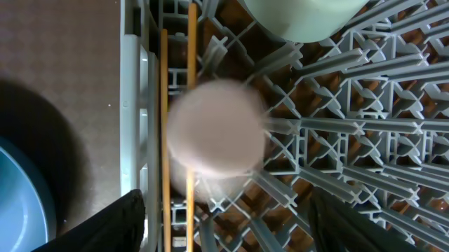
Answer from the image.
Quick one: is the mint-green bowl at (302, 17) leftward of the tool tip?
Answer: No.
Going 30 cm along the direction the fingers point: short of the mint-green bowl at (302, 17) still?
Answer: No.
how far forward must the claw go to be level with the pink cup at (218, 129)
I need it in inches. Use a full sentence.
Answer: Along the gripper's pointing direction, the pink cup at (218, 129) lies ahead of the fingertips by 1.9 in.
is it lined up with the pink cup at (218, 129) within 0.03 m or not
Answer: Yes.
